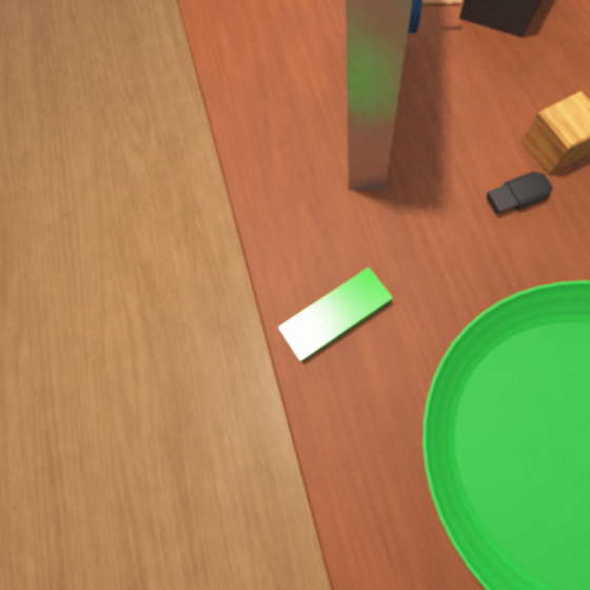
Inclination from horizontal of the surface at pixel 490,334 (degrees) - 40°
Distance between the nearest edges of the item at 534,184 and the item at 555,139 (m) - 0.008m
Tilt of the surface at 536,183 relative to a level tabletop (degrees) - 2°
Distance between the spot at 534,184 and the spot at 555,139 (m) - 0.032m
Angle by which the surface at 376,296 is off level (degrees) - 0°
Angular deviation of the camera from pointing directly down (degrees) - 18°
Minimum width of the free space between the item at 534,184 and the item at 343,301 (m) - 0.101m
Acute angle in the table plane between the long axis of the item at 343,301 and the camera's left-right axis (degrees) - 33°
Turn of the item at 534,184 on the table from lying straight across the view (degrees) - 20°
